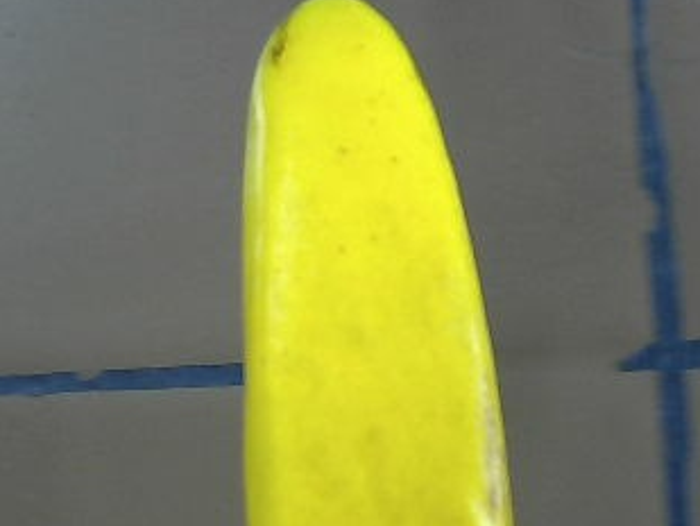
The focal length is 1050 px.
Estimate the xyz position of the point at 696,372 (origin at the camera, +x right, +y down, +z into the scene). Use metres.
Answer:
(0.121, 0.039, 0.375)

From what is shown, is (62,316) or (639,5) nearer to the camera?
(639,5)

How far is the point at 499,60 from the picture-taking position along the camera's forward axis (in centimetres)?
42.6

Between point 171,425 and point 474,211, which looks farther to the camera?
point 171,425

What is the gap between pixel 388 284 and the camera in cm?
13.0

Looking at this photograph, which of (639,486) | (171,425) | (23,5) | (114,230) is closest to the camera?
(639,486)

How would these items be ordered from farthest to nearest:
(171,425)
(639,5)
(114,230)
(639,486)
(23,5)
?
(23,5) → (114,230) → (171,425) → (639,5) → (639,486)

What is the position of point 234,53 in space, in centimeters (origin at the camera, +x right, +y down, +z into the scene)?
(-5.4, -9.8, 48.6)

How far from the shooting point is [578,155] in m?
0.406

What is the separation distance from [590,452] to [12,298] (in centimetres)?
29.7

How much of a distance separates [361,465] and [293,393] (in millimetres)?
12

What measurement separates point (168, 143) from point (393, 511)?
395mm

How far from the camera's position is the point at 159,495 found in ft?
1.529

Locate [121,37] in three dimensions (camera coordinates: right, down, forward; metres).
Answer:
(-0.114, -0.113, 0.518)

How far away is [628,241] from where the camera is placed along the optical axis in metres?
0.393

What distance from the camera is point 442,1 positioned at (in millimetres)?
442

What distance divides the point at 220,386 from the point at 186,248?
6.7cm

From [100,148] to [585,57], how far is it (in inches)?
9.36

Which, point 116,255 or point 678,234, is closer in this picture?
point 678,234

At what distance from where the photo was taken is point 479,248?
417 mm

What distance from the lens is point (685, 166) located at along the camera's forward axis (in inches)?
15.27

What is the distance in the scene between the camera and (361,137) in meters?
0.142
